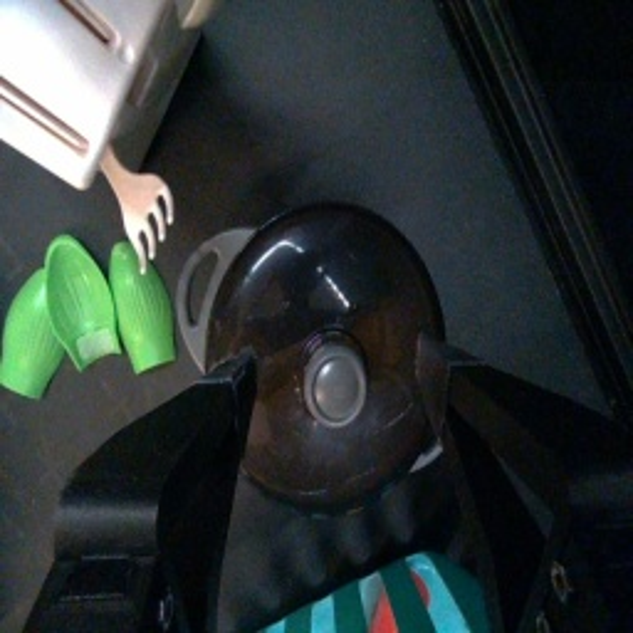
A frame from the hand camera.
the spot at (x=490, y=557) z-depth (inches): 4.0
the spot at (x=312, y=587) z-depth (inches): 12.8
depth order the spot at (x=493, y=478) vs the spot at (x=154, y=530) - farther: spot at (x=493, y=478)
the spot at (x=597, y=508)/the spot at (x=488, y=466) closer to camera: spot at (x=597, y=508)
